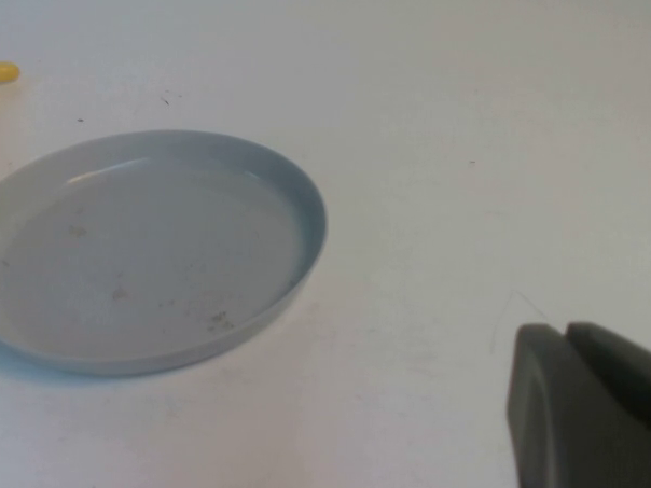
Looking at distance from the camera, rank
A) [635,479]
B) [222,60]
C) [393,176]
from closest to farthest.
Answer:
[635,479]
[393,176]
[222,60]

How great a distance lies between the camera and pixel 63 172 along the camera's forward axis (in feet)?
1.24

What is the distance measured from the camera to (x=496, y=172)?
0.44 m

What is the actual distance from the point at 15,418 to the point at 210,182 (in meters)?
0.18

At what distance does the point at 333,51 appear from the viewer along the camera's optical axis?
0.56 metres

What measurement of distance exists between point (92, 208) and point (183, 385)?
0.448 feet

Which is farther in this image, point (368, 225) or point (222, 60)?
point (222, 60)

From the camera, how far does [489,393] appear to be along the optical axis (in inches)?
11.74

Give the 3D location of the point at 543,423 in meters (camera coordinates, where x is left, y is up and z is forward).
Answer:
(-0.033, -0.027, 0.099)

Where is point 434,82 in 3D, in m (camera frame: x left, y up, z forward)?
(-0.089, 0.132, 0.532)

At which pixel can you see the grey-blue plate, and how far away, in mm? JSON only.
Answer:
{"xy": [148, 249], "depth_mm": 349}

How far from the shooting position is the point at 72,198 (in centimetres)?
37.4

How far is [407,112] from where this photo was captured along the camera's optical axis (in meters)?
0.49

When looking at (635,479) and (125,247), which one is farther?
(125,247)

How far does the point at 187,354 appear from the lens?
28.9 cm

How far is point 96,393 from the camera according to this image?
28.1cm

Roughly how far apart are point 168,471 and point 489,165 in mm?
292

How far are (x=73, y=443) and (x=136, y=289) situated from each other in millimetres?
86
